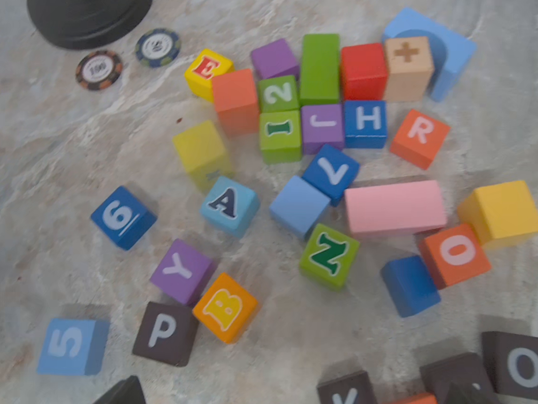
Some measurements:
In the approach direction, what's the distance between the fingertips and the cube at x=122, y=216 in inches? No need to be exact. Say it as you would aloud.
five inches
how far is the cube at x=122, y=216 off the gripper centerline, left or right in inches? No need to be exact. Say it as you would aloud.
left five inches
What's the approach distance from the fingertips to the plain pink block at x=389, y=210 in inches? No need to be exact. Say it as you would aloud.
five inches
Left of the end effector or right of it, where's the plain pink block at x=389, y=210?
right
